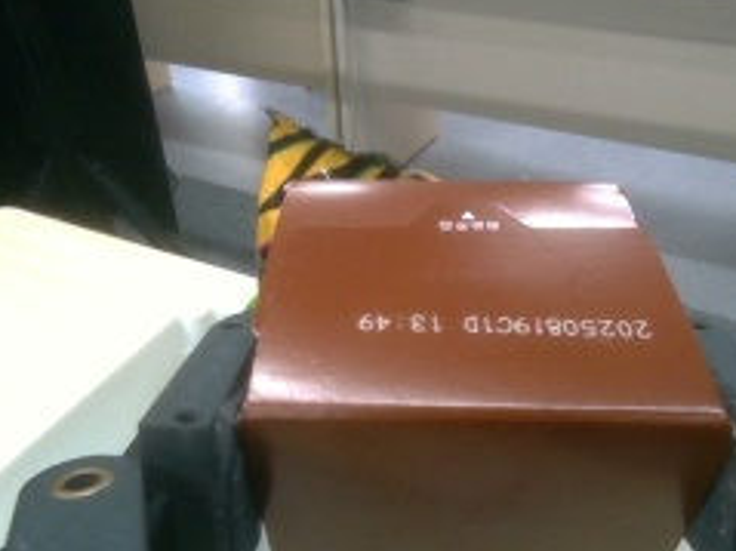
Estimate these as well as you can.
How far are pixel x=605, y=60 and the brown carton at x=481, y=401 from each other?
roughly 147.1 centimetres
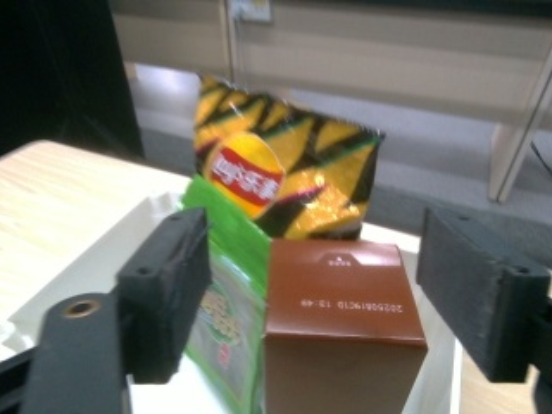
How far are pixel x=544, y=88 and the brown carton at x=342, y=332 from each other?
roughly 148.4 centimetres
